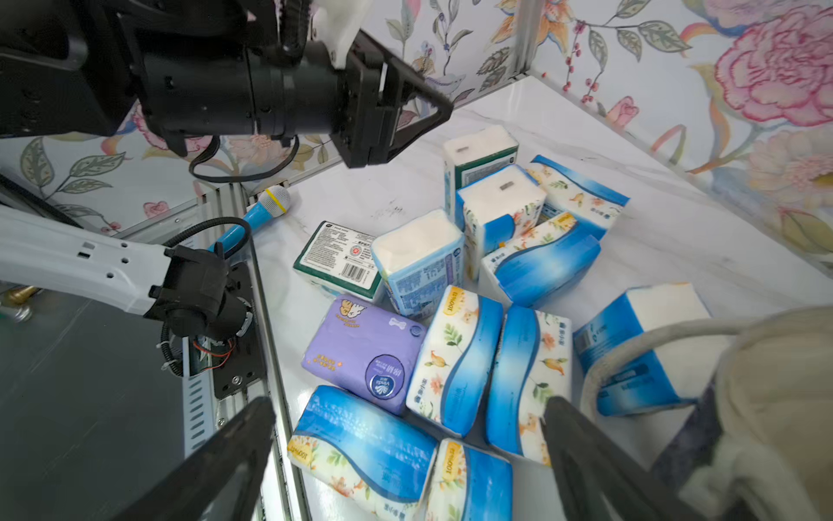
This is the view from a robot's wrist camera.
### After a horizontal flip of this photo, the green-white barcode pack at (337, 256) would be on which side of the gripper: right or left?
right

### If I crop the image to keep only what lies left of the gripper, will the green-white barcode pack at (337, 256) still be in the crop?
yes

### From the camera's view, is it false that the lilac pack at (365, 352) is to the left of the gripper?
no

